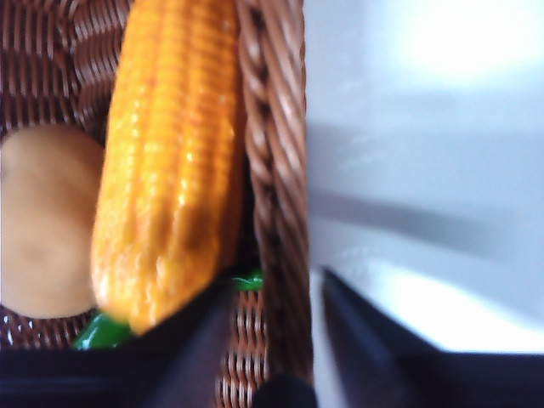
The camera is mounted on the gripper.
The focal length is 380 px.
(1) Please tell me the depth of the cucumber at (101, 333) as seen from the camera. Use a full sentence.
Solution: The scene depth at the cucumber at (101, 333) is 15.8 centimetres.
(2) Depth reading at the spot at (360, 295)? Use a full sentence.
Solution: The spot at (360, 295) has a depth from the camera of 9.6 centimetres.
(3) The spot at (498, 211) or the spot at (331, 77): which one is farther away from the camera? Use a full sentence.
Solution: For the spot at (498, 211) versus the spot at (331, 77), the deeper object is the spot at (331, 77).
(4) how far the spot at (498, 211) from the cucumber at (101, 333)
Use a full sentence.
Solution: The spot at (498, 211) and the cucumber at (101, 333) are 16.0 centimetres apart.
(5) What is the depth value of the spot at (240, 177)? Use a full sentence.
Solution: The spot at (240, 177) has a depth from the camera of 14.0 centimetres.
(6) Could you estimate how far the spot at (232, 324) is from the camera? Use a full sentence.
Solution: The scene depth at the spot at (232, 324) is 9.0 centimetres.
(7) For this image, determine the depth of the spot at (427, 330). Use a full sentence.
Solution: The spot at (427, 330) has a depth from the camera of 15.8 centimetres.
